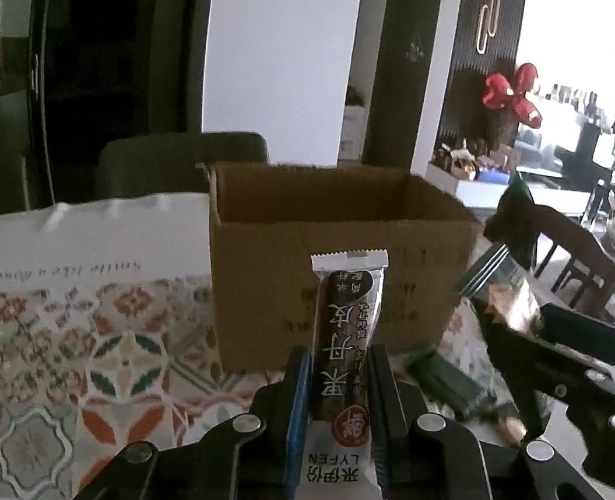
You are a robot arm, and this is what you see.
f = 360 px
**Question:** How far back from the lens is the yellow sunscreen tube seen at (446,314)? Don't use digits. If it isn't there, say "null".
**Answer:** null

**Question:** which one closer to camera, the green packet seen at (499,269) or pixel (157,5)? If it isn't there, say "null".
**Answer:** the green packet seen at (499,269)

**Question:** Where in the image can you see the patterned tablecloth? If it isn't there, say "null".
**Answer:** (50,363)

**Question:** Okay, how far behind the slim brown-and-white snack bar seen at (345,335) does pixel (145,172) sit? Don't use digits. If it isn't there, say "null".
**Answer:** twenty-one inches

